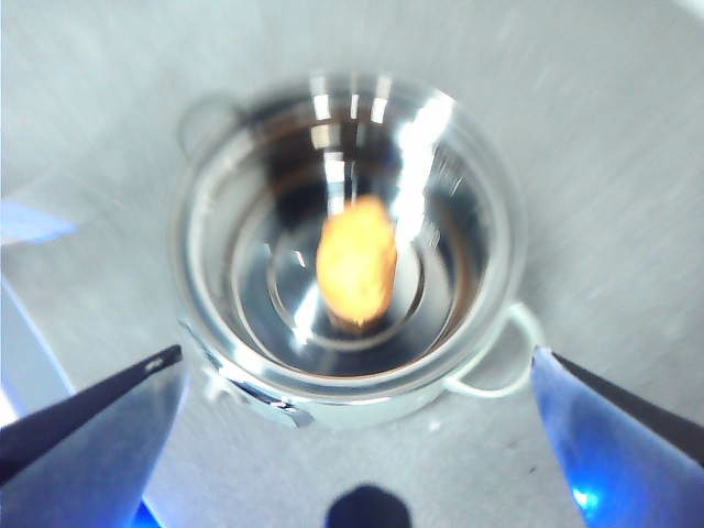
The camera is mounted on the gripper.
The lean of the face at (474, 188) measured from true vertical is 30 degrees.
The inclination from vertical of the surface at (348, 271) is 65 degrees.
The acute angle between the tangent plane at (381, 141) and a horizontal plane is 67 degrees.
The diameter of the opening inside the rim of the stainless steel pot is 21.5 centimeters.
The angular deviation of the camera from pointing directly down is 21 degrees.
